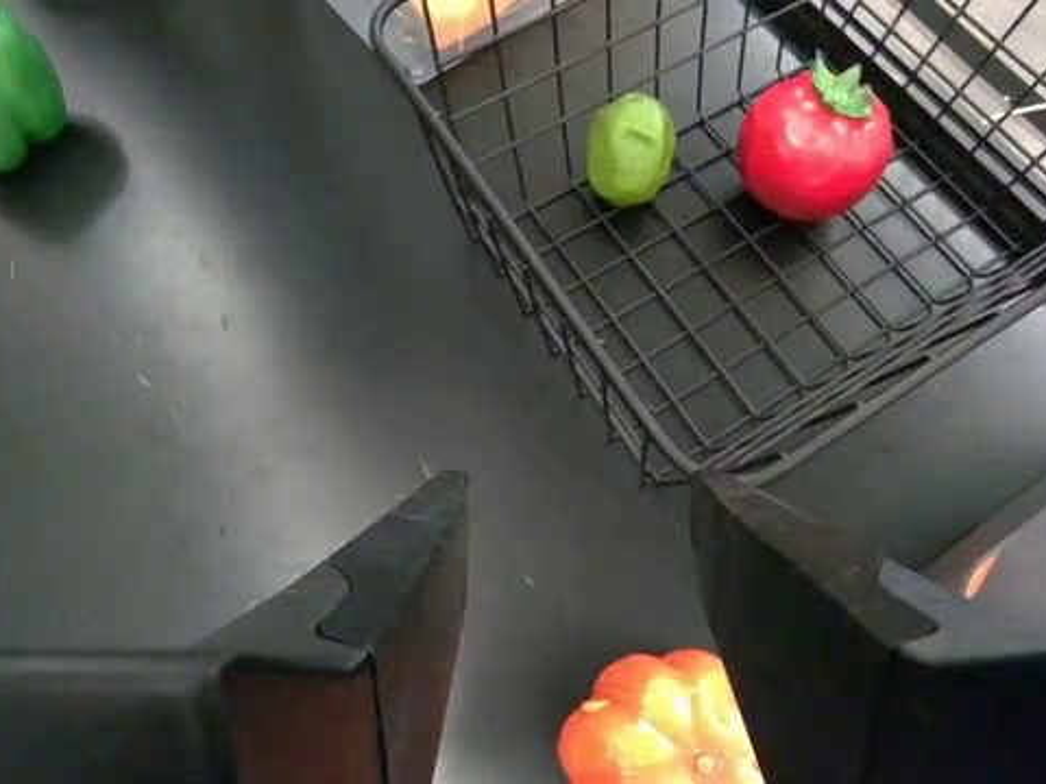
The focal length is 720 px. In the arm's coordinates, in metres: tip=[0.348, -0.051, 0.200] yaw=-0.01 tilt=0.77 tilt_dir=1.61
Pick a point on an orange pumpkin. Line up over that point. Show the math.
Orange pumpkin: at (657, 732)
Where the gripper would land: (580, 635)
Error right in the image ≈ 0.023 m
Error up in the image ≈ -0.036 m
Image right, in the arm's axes = (cos(yaw), sin(yaw)) = (cos(-0.01), sin(-0.01)) = (1.000, -0.010)
Image up, in the arm's axes = (-sin(yaw), cos(yaw)) = (0.010, 1.000)
Move = error right × image right + error up × image up = 0.023 × (1.000, -0.010) + (-0.036) × (0.010, 1.000) = (0.023, -0.036) m
New position = tip + move = (0.348, -0.051) + (0.023, -0.036) = (0.371, -0.087) m
Distance to move = √(0.023² + (-0.036)²) = 0.043 m
Lined up to begin with (within 0.02 m)? 0.043 ≥ 0.02, so no
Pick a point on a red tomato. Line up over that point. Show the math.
Red tomato: at (818, 127)
Where the gripper would land: (580, 635)
Error right in the image ≈ 0.110 m
Error up in the image ≈ 0.208 m
Image right, in the arm's axes = (cos(yaw), sin(yaw)) = (cos(-0.01), sin(-0.01)) = (1.000, -0.010)
Image up, in the arm's axes = (-sin(yaw), cos(yaw)) = (0.010, 1.000)
Move = error right × image right + error up × image up = 0.110 × (1.000, -0.010) + 0.208 × (0.010, 1.000) = (0.112, 0.207) m
New position = tip + move = (0.348, -0.051) + (0.112, 0.207) = (0.460, 0.156) m
Distance to move = √(0.112² + 0.207²) = 0.235 m
Lined up to begin with (within 0.02 m)? 0.235 ≥ 0.02, so no
